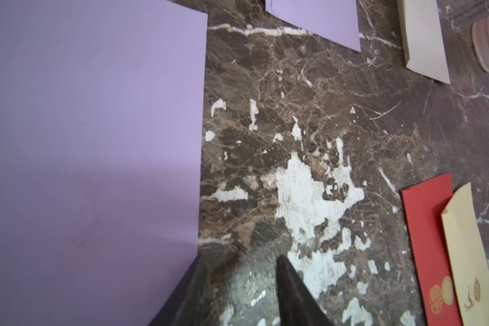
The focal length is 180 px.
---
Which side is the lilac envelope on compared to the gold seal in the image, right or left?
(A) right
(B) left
B
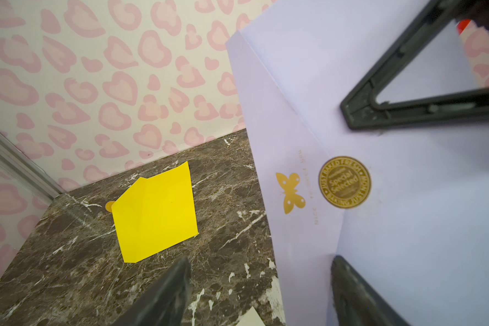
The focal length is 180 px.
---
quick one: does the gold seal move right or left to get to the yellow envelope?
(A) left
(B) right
A
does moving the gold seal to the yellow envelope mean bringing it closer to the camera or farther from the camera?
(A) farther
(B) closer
A
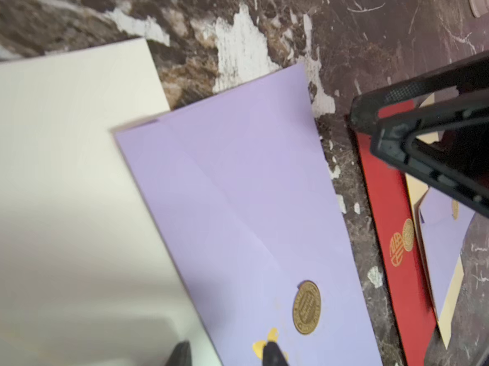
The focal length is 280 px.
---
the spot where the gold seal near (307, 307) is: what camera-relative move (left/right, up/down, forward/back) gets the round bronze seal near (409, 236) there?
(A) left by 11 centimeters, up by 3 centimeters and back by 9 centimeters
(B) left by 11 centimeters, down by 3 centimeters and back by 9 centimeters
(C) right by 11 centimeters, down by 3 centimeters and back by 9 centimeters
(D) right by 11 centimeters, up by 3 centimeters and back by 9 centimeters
B
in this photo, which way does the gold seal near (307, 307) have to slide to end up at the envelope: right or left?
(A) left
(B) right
A
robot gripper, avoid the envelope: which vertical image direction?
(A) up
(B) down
B
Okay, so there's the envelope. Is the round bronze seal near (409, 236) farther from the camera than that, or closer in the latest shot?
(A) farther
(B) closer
A
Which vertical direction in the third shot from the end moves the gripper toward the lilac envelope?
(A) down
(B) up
B
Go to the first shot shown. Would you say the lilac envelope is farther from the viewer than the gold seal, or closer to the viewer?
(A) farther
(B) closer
B
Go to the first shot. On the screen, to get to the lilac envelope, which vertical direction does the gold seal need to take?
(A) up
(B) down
A
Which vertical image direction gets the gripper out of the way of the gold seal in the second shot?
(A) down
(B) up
A
